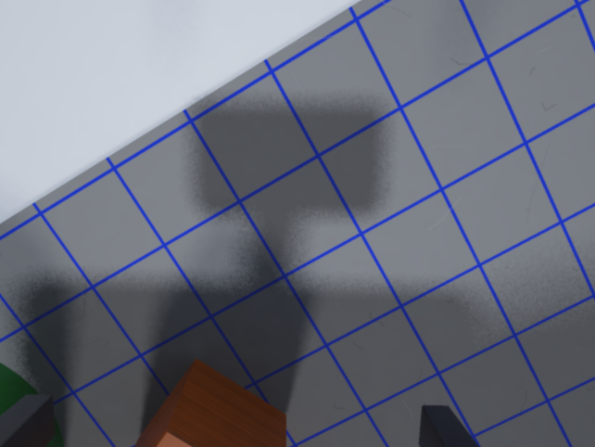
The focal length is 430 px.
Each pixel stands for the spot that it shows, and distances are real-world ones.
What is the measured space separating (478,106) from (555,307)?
8.3 centimetres

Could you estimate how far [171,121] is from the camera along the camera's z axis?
153mm

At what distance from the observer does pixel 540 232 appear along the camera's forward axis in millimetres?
164

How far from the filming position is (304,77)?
151 millimetres

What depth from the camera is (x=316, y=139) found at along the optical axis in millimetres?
155

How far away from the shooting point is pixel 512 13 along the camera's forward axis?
0.489 feet

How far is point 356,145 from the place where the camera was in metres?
0.156

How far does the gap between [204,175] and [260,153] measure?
0.072ft

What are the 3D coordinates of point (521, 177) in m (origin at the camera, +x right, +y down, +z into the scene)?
(0.081, -0.016, 0.160)

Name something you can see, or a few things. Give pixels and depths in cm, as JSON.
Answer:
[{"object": "cube", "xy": [210, 436], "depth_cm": 13.6}]

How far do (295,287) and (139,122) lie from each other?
0.083 m

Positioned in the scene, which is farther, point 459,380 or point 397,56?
point 459,380

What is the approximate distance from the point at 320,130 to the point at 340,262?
4.9 cm

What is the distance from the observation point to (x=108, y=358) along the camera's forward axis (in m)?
0.169

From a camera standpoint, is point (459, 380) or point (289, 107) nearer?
point (289, 107)

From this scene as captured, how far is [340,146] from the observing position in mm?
156

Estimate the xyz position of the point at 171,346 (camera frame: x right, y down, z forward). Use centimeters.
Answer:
(-5.0, 4.8, 16.9)
